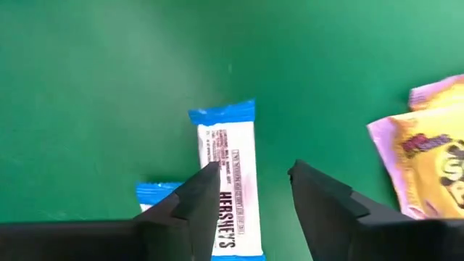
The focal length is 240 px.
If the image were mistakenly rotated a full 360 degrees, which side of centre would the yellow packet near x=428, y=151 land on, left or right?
right
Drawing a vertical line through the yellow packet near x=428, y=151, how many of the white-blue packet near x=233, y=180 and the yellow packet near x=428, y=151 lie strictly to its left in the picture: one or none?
one
